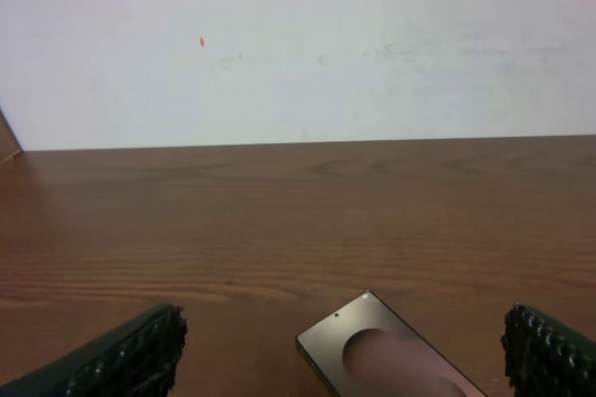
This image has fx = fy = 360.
Q1. L/R offset to the phone from the tips (centimeters)?
A1. right 1.7

Q2. Give me the depth of the phone. I need it in centimeters. Just the number.
A2. 25.9

Q3. Tell me whether the phone is above or below the gripper axis in the wrist view, and how far. I need it in centimeters.
A3. down 14.5

